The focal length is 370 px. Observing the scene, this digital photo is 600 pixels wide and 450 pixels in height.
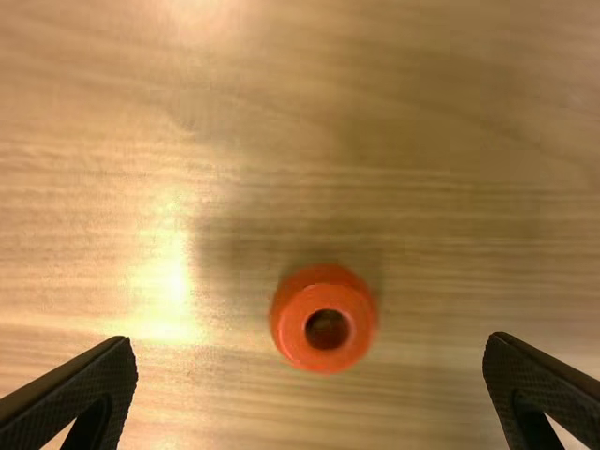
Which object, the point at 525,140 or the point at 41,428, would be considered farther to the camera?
the point at 525,140

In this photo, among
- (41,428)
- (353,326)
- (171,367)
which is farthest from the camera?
(171,367)

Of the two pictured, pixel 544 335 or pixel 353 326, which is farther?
pixel 544 335

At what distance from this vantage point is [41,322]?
0.498 ft

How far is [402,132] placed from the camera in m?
0.146

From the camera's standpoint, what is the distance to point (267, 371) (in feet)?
0.531

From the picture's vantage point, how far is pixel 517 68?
0.144m

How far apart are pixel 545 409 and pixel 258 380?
0.406 feet

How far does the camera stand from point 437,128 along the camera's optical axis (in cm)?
14.6

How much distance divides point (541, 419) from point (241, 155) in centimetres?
12.0

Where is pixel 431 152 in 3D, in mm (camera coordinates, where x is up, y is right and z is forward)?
(29, 52, 148)

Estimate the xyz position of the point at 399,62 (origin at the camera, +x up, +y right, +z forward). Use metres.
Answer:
(0.062, 0.037, 0.140)

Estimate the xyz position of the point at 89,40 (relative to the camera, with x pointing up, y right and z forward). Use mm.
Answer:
(67, -78, 133)

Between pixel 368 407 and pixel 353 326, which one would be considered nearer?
pixel 353 326

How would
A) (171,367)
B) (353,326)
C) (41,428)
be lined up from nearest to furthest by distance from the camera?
(41,428)
(353,326)
(171,367)

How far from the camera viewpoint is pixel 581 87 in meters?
0.147

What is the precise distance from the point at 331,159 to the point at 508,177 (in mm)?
75

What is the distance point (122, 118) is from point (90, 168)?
0.076 ft

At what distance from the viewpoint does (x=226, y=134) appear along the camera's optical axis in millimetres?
141

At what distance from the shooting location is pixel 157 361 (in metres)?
0.158

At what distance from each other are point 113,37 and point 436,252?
5.96 inches

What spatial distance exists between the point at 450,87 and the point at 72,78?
0.144 metres

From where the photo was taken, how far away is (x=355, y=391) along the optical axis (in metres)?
0.166
